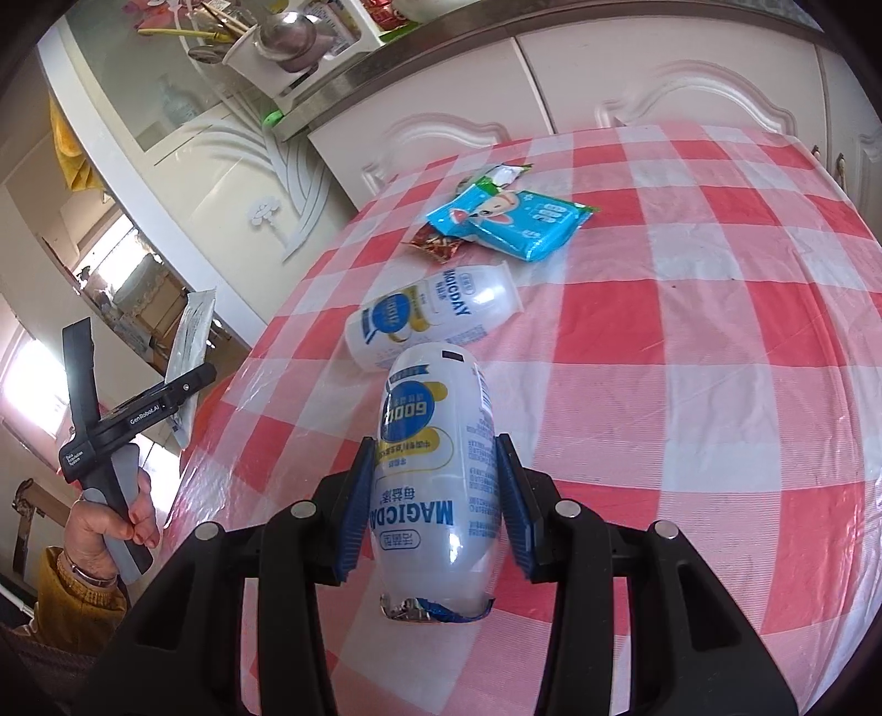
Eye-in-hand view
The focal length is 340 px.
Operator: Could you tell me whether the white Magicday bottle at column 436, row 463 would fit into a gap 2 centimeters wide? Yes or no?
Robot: no
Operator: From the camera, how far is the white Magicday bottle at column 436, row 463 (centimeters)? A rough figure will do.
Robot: around 9 centimeters
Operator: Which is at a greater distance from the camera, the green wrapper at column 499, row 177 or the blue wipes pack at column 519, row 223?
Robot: the green wrapper
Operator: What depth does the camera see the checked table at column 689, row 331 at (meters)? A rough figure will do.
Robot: around 0.13 meters
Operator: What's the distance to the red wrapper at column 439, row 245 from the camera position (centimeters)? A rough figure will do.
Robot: around 25 centimeters
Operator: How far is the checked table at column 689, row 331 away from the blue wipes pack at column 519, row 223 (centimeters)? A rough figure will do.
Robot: around 13 centimeters
